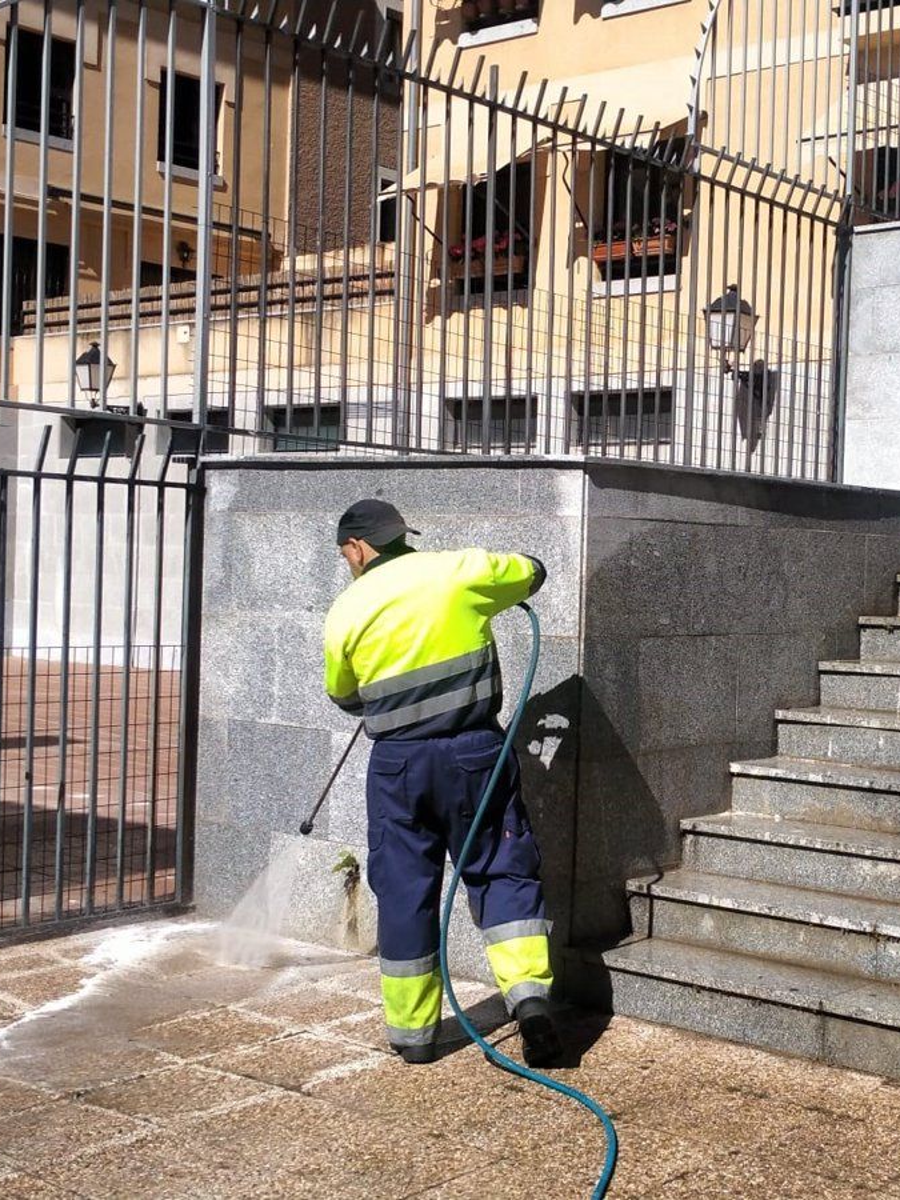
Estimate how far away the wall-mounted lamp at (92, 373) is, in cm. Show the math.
Edge pixels: (94, 340), (94, 406)
True size ~ 24.5 cm
Size in pixels = 406 - 340 = 66 px
Focal length ~ 1760 px
Depth = focal length * true size / size in pixels = 1760 * 24.5 / 66 = 653.3 cm
